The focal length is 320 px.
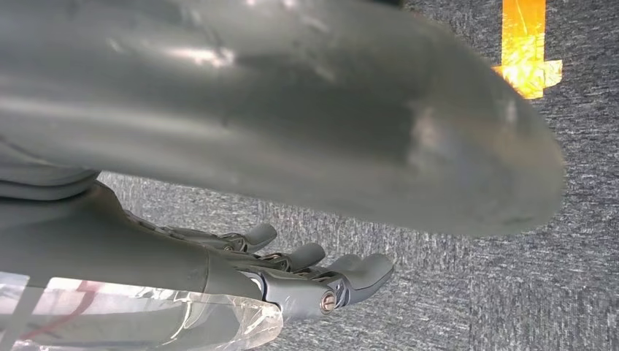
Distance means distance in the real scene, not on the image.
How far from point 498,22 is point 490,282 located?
21.40 inches

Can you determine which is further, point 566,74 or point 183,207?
point 183,207

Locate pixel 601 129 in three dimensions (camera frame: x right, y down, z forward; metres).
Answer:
(0.529, -0.091, 0.561)

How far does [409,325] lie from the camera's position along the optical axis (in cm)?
70.5

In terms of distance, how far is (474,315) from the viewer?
2.104 feet

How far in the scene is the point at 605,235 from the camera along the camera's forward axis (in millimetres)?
548

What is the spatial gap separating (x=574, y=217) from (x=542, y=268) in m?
0.11

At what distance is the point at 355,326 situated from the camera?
2.527 feet

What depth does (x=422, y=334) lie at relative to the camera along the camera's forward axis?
69.0 centimetres

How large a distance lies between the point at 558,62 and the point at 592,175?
22.4cm

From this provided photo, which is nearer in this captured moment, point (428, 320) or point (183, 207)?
point (428, 320)

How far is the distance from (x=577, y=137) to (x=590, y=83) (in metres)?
0.10

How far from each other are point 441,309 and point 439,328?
41mm

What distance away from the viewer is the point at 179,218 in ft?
3.73

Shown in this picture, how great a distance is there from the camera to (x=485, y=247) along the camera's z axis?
2.099ft

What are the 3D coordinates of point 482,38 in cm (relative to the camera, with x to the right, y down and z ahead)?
(37.6, -30.5, 67.4)

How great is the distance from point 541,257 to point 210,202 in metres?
0.90

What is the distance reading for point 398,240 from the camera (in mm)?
732

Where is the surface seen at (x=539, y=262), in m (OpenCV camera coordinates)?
(0.439, 0.157, 0.591)

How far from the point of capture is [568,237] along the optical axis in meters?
0.57
